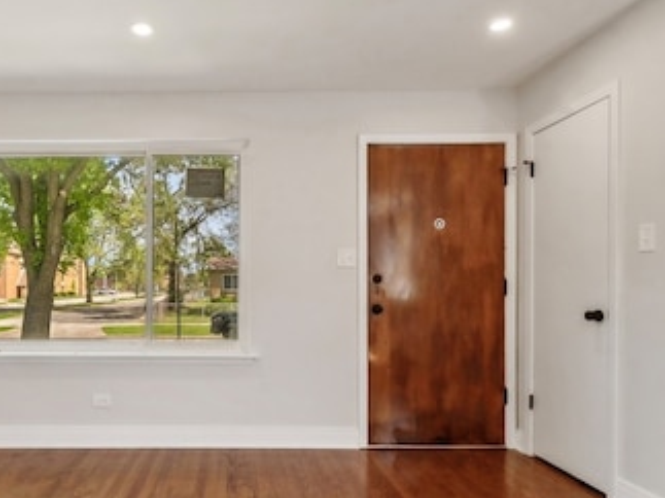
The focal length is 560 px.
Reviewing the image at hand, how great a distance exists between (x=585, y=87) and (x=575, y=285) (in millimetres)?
1101

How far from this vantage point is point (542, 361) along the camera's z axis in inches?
145

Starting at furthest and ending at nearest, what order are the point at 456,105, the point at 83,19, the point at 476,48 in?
the point at 456,105 > the point at 476,48 > the point at 83,19

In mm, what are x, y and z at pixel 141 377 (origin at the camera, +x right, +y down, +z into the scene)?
(-1329, 890, 3649)

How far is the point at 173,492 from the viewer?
2.83 m

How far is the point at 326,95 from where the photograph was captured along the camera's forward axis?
12.9 feet

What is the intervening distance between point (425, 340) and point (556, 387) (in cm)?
85

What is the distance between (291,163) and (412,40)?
1.15 m

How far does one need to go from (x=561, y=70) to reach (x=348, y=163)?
4.51 feet

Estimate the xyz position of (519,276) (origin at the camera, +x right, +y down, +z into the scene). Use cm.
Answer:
(124, 20, 391)

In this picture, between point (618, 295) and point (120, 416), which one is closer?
point (618, 295)

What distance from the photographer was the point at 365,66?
3511mm

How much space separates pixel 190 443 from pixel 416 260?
6.55ft

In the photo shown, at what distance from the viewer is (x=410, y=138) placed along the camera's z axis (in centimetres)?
396

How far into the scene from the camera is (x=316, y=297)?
383 cm

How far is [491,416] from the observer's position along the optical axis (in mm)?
3903

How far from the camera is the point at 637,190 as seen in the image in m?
2.91

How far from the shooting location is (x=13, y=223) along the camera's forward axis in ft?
12.4

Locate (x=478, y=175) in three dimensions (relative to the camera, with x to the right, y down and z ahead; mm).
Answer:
(978, -491, 4001)

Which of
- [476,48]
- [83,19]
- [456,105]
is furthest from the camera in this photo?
[456,105]

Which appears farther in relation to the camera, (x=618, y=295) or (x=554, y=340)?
(x=554, y=340)

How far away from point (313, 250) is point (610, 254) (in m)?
1.75

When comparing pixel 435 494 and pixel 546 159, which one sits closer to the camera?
pixel 435 494
